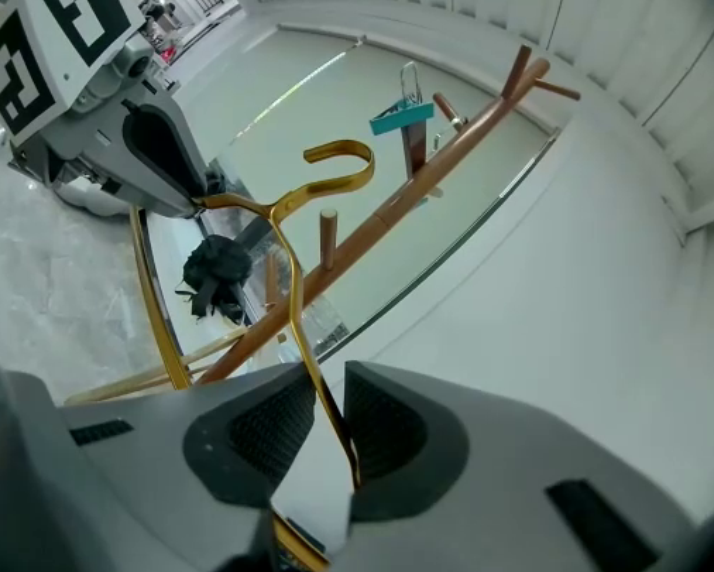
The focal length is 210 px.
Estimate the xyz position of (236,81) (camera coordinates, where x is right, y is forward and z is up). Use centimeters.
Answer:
(-124.8, 145.2, 220.8)

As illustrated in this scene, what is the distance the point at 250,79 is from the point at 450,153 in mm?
2503

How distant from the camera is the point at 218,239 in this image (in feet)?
3.13

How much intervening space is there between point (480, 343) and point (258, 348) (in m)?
0.71

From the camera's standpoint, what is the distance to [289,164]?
117.4 centimetres

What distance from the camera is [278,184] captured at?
1.18 m

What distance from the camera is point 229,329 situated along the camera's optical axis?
3.451ft

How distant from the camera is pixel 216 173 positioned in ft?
4.36

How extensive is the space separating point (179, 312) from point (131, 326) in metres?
0.30

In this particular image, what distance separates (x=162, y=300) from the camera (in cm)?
101.7

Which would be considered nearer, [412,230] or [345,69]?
[412,230]

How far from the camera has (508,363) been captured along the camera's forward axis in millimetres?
678

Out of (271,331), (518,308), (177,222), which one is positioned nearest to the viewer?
(271,331)

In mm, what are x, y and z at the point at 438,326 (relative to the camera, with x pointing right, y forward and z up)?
(284, 737, -145)

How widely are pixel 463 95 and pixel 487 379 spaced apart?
1524 mm

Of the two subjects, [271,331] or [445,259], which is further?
[445,259]

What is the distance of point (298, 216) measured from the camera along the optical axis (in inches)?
44.43

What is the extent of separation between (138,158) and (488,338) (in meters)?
0.91

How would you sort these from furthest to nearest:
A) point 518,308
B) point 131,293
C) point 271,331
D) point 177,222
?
point 177,222
point 131,293
point 518,308
point 271,331

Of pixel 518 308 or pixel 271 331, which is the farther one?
pixel 518 308

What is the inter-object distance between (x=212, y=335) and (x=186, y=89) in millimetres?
3169

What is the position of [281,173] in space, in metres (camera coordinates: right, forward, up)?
(-0.472, 1.183, 0.719)

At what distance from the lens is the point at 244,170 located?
1.26 metres
